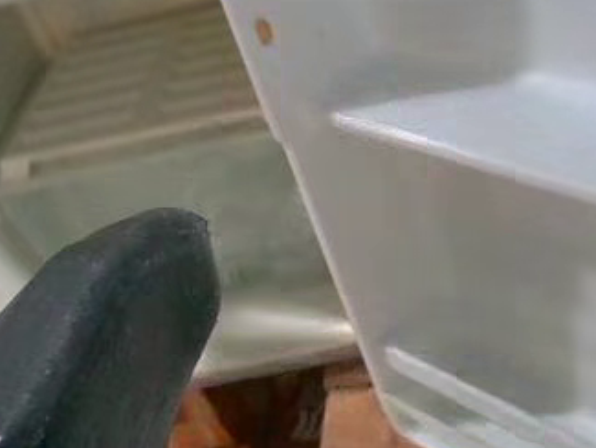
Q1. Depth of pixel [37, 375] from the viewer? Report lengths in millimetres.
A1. around 66 millimeters

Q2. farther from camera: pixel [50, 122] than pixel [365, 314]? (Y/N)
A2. Y

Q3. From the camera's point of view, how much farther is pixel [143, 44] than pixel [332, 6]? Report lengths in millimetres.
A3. around 457 millimeters

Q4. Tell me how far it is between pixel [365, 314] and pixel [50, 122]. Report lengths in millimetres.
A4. around 428 millimeters

